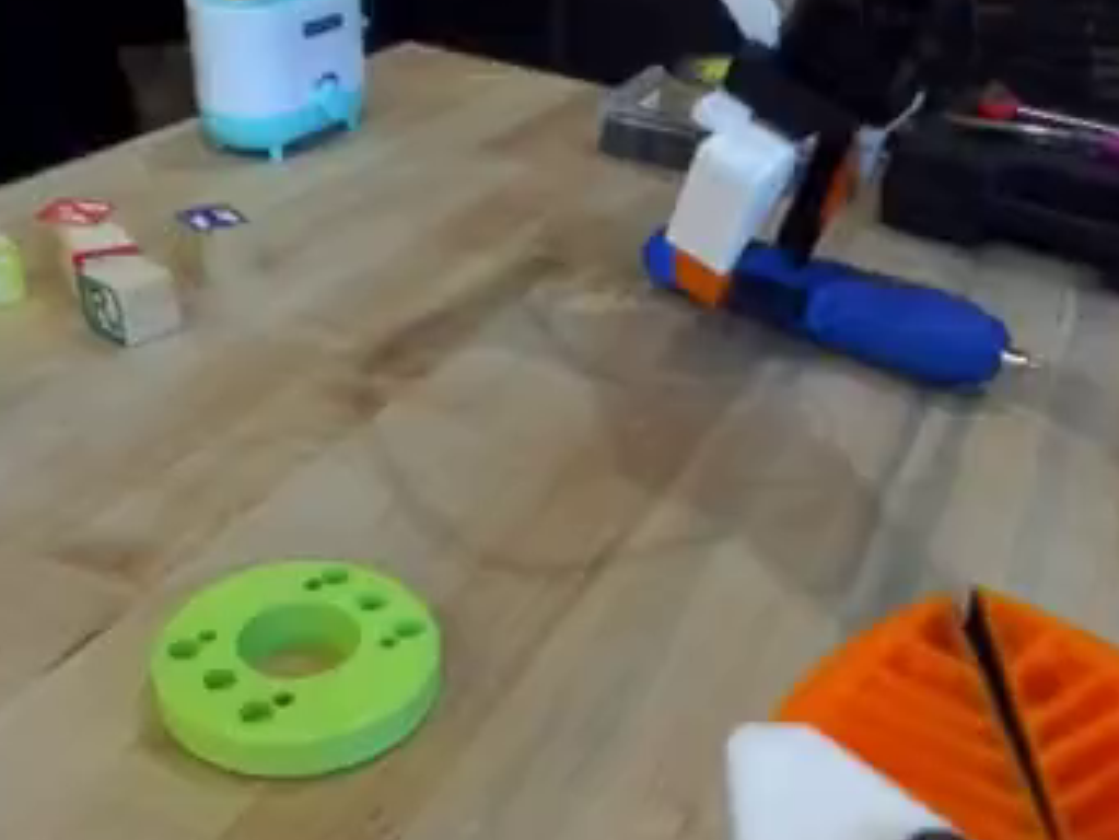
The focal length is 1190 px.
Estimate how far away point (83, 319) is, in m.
0.576
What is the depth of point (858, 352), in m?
0.624
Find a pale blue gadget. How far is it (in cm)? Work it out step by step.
Position in the image: (280, 57)
Edge pixels: (195, 67), (365, 67)
Size in the image = 365 - 195 = 170 px
True size: about 11.5 cm
Distance = focal length * true size / size in the image = 1190 * 11.5 / 170 = 80.5 cm
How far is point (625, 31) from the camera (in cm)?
157.5
